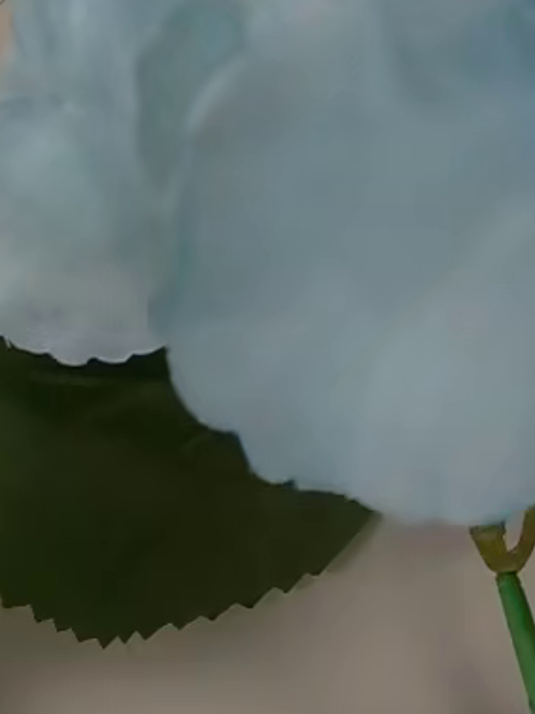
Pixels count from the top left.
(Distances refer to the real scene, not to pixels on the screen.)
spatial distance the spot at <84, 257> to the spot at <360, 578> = 91 millimeters
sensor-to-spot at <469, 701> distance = 141 millimeters
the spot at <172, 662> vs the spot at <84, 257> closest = The spot at <84, 257>
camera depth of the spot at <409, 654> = 142 millimeters
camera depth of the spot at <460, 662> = 140 millimeters
